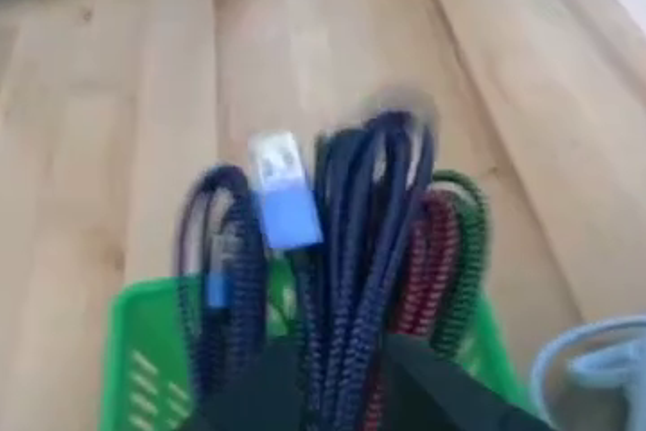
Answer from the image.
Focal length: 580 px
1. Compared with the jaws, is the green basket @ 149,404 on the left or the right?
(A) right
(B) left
B
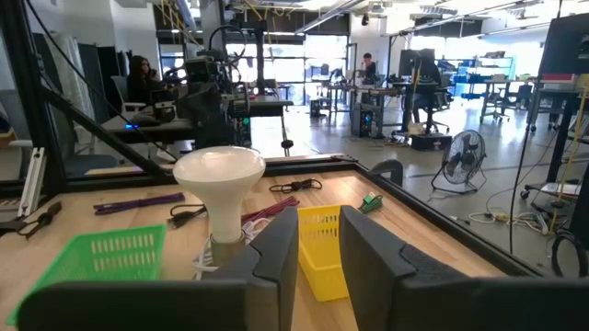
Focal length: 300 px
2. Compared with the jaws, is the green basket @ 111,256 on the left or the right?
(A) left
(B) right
A
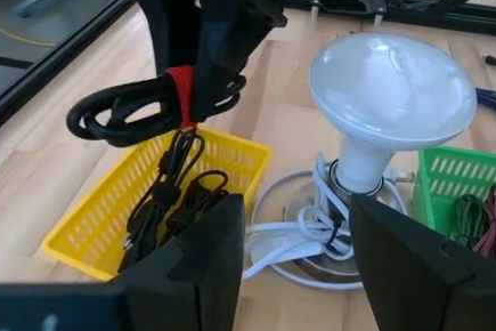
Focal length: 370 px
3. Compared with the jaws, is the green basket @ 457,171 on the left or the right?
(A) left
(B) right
B
